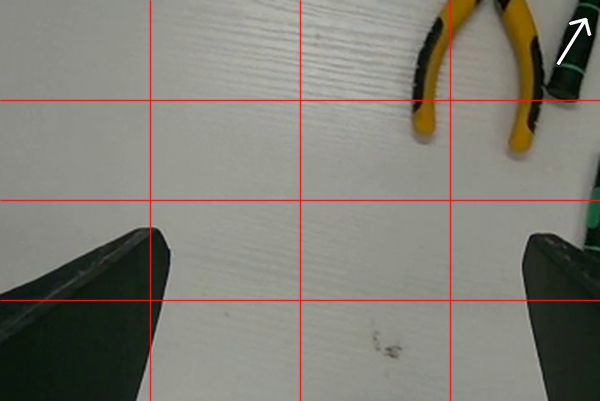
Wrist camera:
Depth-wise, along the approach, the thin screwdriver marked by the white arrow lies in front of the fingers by 195 mm.
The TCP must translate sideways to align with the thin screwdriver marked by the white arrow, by 114 mm to the right.
